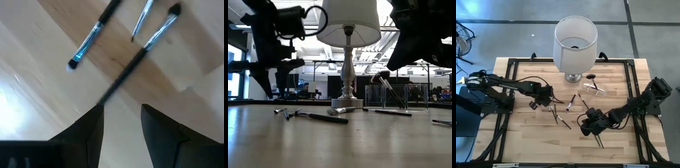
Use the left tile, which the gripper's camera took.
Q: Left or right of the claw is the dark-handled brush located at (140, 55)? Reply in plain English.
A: With the gripper as reference, the dark-handled brush located at (140, 55) sits to the right.
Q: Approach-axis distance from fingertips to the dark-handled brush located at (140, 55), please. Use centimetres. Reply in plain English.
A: Ignoring sideways offset, the dark-handled brush located at (140, 55) is ahead of the fingertips along the gripper's axis by 3.2 cm.
